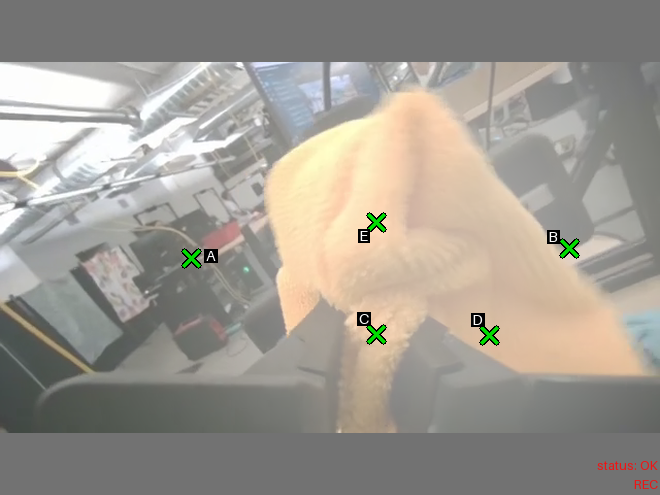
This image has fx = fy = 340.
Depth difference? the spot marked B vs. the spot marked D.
about 8.4 centimetres
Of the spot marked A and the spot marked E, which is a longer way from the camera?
the spot marked A
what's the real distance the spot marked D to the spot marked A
about 444.7 centimetres
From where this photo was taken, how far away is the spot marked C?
about 7.9 centimetres
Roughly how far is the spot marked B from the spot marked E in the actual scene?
about 15.6 centimetres
